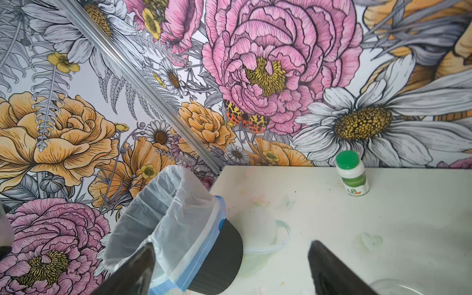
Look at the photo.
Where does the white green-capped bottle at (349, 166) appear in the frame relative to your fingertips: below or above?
above
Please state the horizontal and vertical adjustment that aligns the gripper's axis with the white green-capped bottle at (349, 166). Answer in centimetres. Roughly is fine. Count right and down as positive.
+24, +8
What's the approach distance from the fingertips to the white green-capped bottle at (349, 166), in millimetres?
231
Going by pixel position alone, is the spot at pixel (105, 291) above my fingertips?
no
